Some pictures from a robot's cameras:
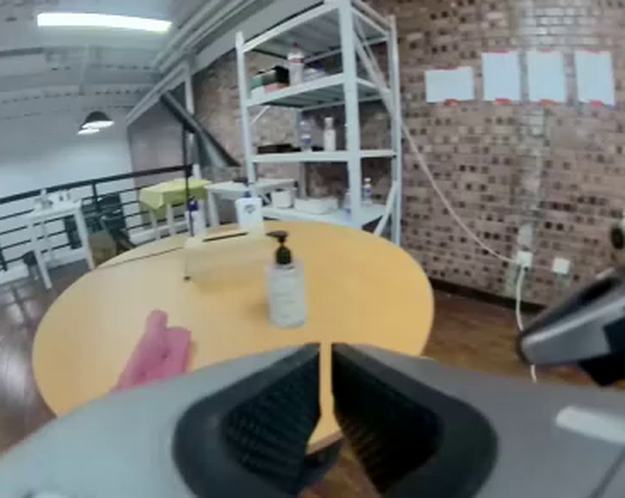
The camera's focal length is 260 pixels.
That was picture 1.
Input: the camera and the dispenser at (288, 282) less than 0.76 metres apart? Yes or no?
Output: yes
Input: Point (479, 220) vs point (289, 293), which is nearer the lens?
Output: point (289, 293)
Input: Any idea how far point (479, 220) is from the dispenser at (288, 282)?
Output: 1.47 metres
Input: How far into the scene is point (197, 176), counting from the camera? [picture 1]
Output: 3.38 metres
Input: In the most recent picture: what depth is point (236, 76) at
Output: 2.46 metres
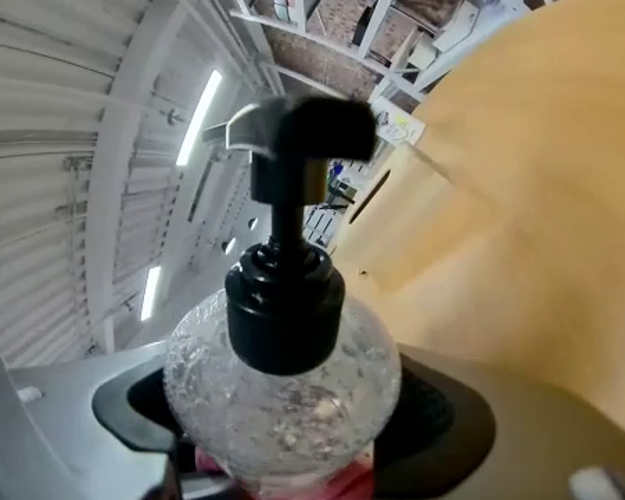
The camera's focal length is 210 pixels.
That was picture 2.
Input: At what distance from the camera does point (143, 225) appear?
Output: 2.49 metres
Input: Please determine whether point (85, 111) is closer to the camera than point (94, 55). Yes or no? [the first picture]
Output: no
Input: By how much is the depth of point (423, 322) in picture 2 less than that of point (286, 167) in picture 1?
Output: 2.14 metres
